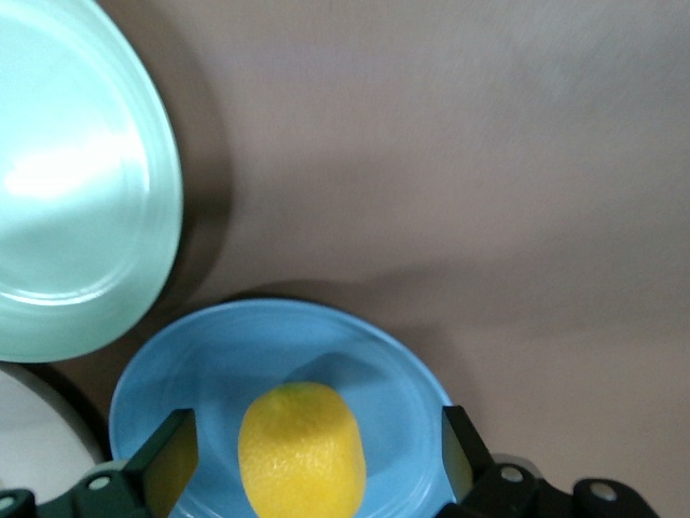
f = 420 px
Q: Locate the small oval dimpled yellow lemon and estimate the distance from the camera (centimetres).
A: (301, 452), 18.0 cm
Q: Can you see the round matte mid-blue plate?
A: yep
